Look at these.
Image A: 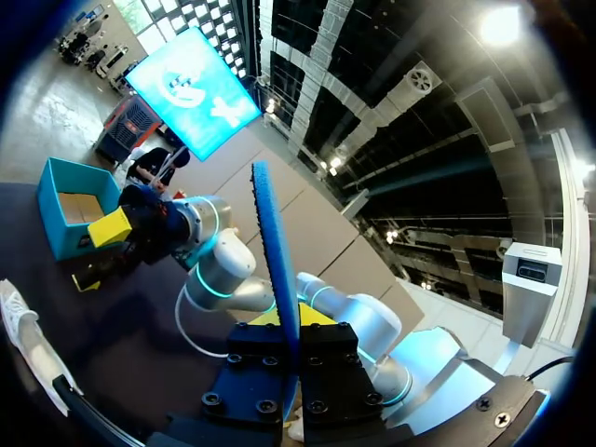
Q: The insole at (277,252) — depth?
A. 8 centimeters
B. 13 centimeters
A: A
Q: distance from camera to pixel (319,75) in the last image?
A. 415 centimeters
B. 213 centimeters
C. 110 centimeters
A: A
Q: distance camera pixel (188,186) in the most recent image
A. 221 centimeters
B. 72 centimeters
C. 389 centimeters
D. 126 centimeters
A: A
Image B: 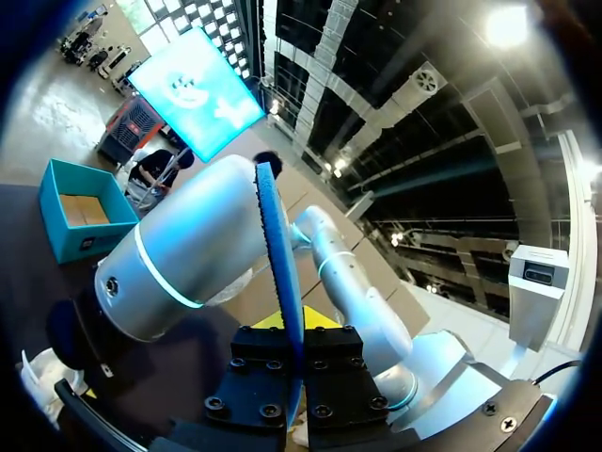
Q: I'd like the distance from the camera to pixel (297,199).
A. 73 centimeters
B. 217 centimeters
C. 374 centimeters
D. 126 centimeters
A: B
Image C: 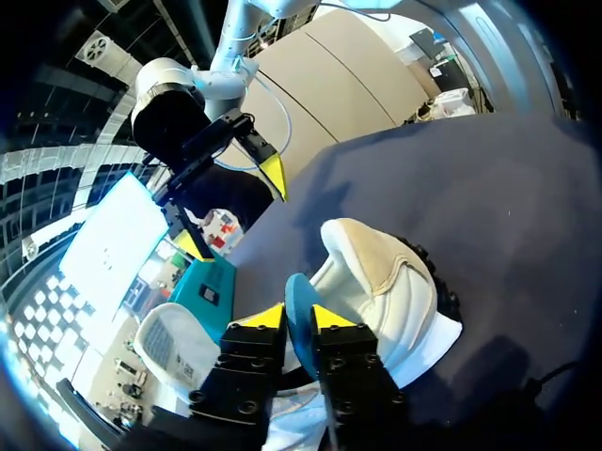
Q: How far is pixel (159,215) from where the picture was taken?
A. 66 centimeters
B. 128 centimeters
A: B
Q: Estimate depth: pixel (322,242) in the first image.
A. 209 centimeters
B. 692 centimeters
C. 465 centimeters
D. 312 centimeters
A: A
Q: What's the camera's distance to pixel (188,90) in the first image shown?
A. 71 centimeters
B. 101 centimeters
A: B
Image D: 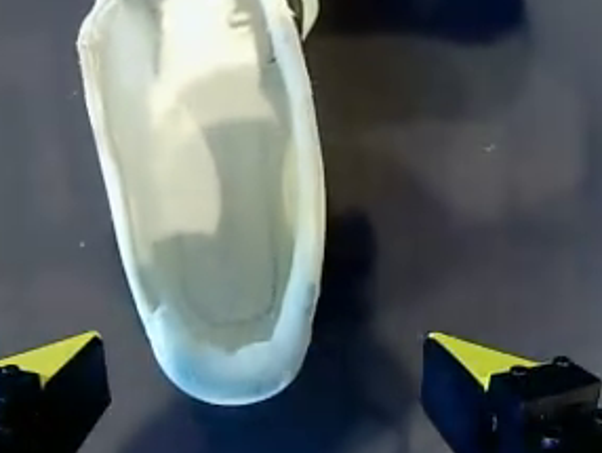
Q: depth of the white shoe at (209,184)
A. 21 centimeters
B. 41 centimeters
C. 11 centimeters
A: A
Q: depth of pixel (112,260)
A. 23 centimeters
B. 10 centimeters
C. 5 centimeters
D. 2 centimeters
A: A
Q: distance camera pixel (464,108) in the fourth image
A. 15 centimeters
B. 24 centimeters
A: B
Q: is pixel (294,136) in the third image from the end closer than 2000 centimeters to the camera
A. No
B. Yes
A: B
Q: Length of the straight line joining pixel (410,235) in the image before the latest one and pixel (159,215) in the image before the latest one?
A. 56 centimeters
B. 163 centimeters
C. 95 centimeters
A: B
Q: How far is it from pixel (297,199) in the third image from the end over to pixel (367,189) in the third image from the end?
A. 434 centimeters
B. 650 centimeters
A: B
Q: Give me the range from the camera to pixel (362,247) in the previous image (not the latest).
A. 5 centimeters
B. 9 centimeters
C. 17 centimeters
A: B
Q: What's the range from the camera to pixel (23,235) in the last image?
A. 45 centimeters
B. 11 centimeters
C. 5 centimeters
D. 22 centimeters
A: D
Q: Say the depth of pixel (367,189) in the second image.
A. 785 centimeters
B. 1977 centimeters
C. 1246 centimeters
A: A
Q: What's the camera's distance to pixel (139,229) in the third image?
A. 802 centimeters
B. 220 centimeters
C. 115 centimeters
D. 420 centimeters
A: C
